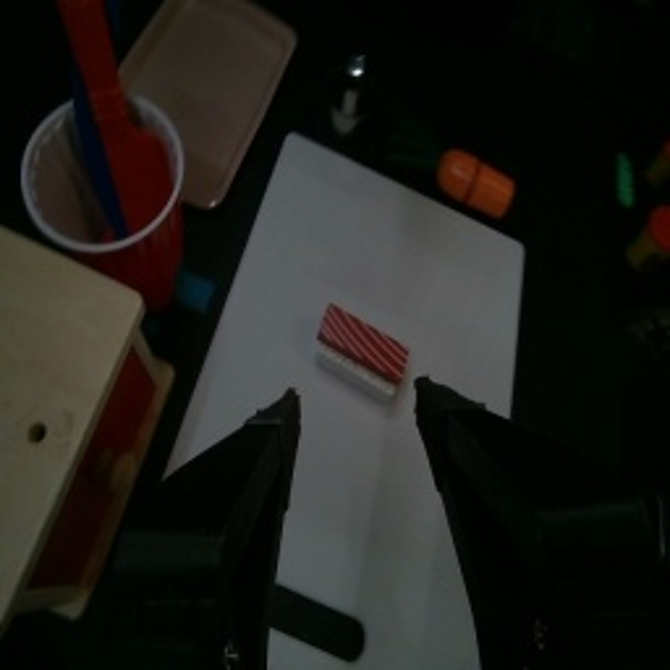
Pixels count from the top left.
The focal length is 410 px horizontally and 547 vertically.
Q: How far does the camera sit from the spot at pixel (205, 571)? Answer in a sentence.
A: Measured from the camera, the spot at pixel (205, 571) is 70 mm away.
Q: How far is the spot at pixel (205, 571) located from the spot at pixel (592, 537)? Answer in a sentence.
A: In the real scene, the spot at pixel (205, 571) and the spot at pixel (592, 537) are separated by 67 mm, point to point.
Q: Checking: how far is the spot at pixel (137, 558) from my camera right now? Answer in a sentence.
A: Looking through the camera, the spot at pixel (137, 558) is about 70 mm away.
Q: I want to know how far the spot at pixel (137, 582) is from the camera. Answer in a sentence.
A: Looking through the camera, the spot at pixel (137, 582) is about 70 mm away.
